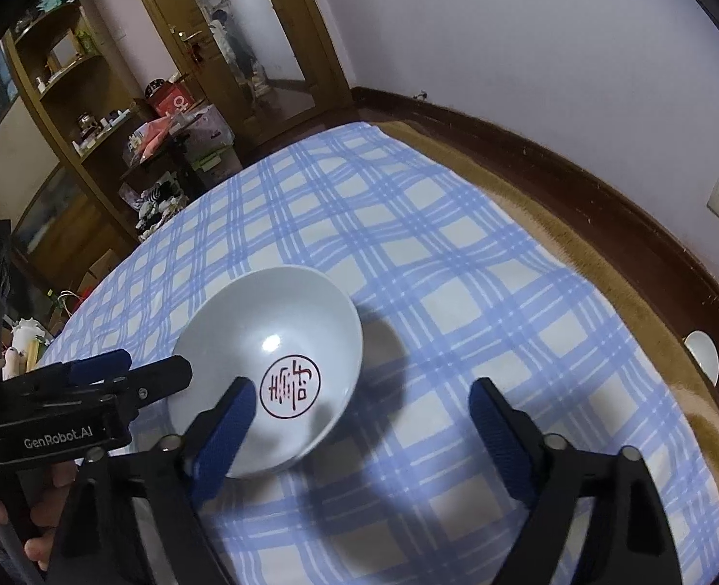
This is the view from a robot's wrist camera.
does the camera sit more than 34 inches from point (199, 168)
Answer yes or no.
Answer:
Yes
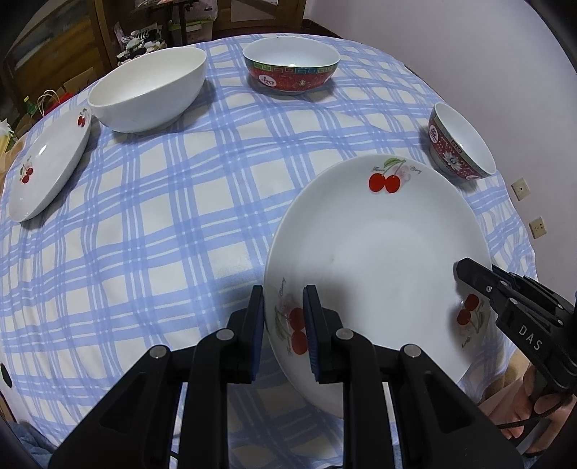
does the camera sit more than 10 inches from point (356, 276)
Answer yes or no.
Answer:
No
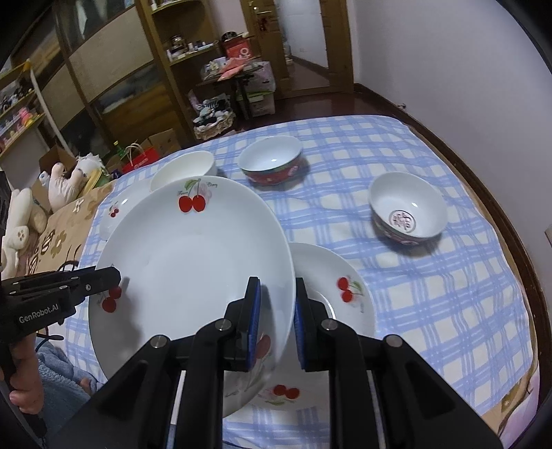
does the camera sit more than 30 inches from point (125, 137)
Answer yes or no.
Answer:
Yes
